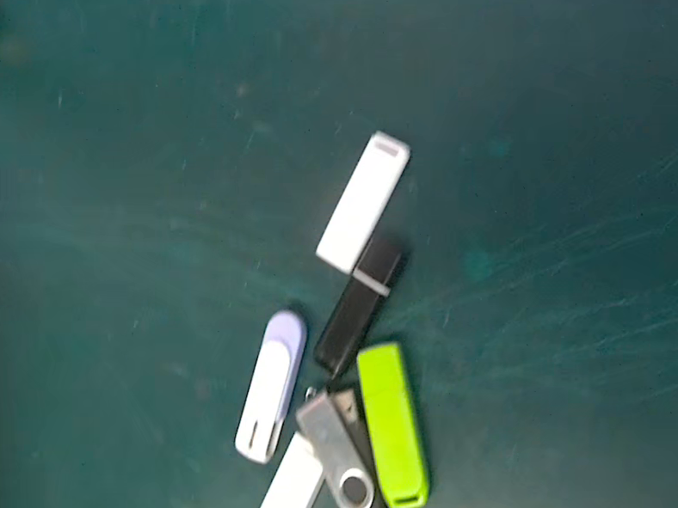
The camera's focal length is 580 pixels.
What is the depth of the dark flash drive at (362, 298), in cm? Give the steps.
True span ~ 5.9 cm
Edges: (326, 369), (392, 241)
Span in pixels = sqrt((392 - 326)**2 + (369 - 241)**2) = 144 px
Distance = focal length * true span / span in pixels = 580 * 5.9 / 144 = 23.8 cm
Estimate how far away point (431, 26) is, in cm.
27.0
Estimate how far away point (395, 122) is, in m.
0.268
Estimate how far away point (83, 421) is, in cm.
30.4
